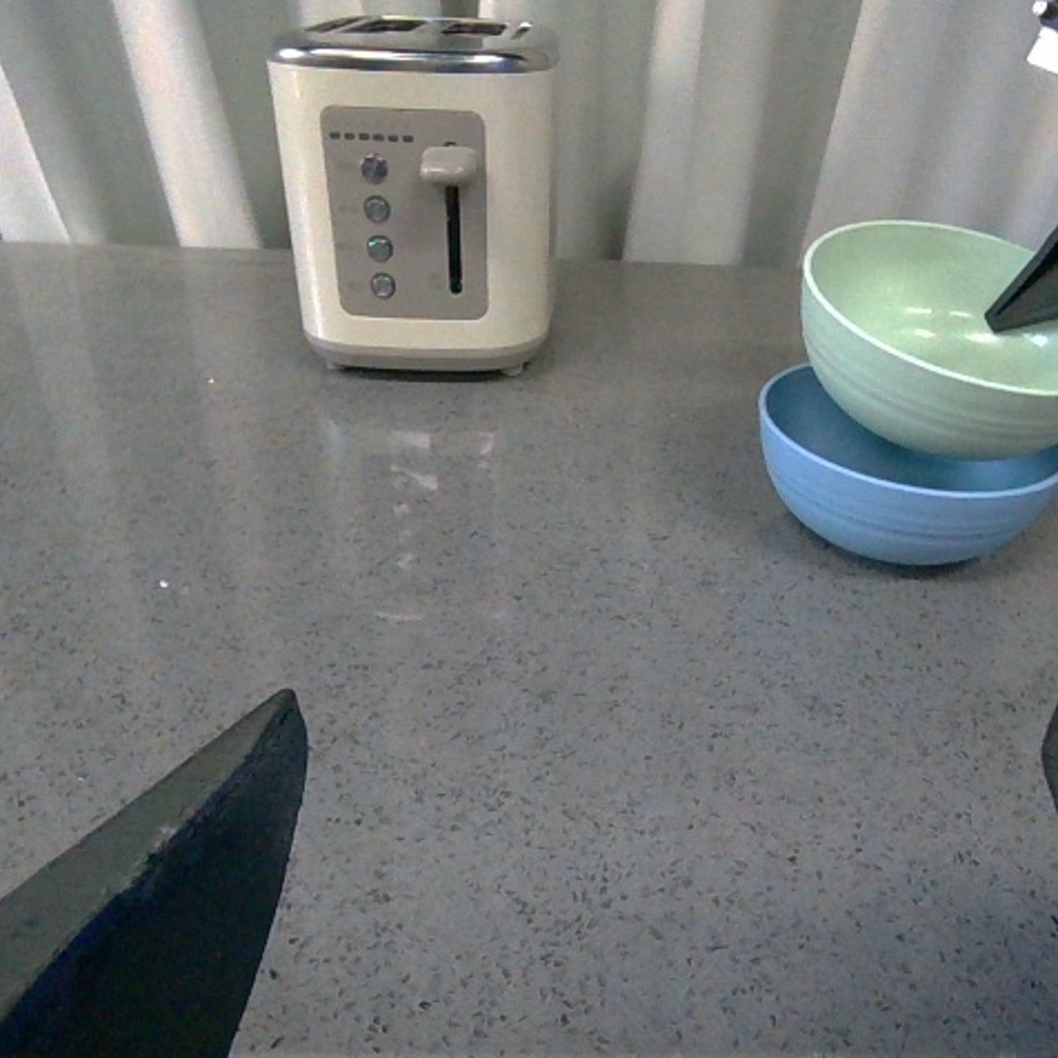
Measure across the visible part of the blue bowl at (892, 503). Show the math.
Actual size ≈ 11.1 cm
Edge pixels: (763, 439), (1031, 519)
Size in the image = √((1031 - 763)² + (519 - 439)²) = 280 px
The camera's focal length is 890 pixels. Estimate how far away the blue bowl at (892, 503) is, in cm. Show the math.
Depth = focal length × actual size / size in the image = 890 × 11.1 / 280 = 35.3 cm
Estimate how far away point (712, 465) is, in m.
0.463
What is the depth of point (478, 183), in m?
0.469
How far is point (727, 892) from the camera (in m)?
0.251
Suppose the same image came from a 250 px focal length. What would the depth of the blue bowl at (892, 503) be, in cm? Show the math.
Depth = focal length × actual size / size in the image = 250 × 11.1 / 280 = 9.9 cm
